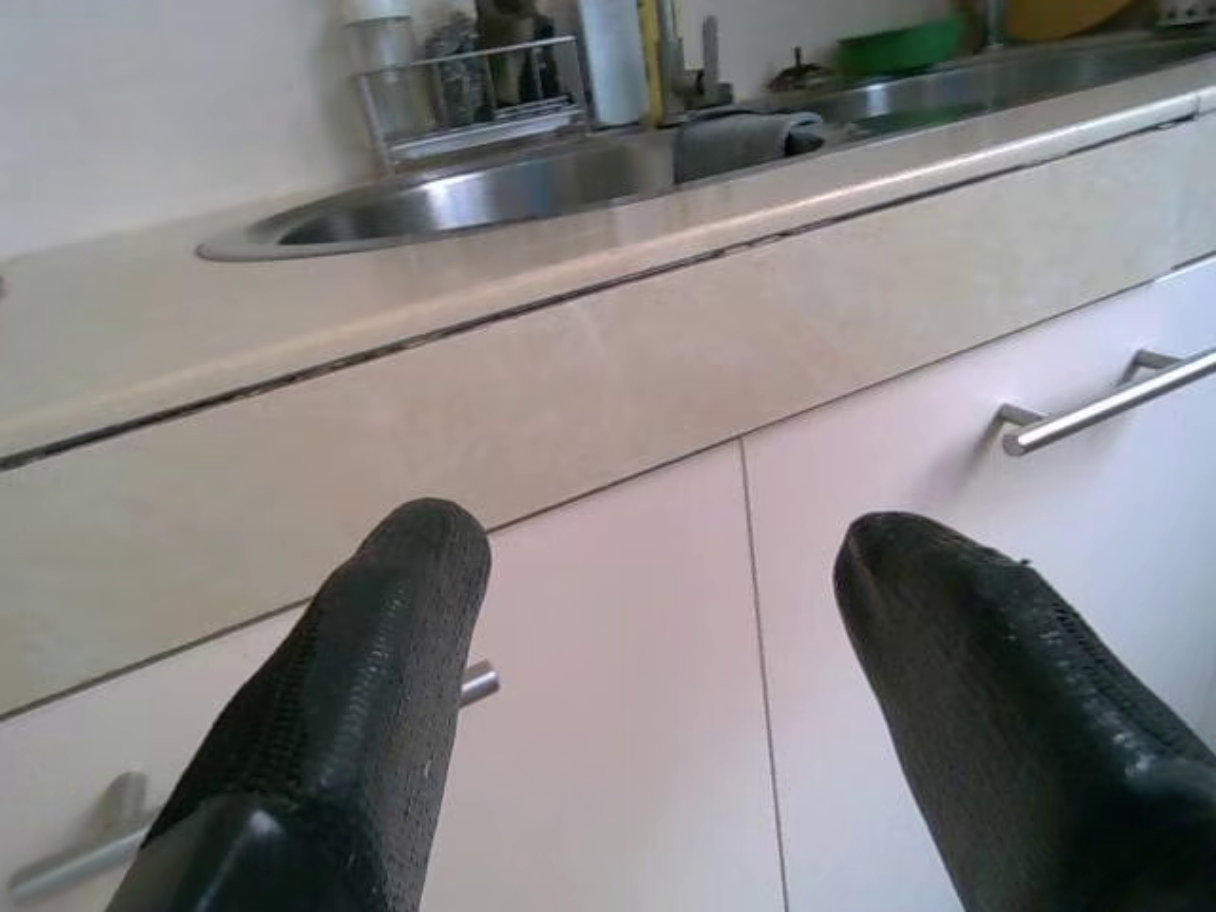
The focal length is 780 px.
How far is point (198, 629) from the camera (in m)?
0.234
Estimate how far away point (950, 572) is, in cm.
7.8
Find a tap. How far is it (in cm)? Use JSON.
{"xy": [690, 90], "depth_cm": 74.2}
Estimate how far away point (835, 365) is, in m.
0.304
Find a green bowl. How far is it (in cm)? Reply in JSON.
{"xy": [893, 52], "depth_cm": 84.3}
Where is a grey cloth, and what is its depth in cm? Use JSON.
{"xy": [707, 156], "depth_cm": 65.8}
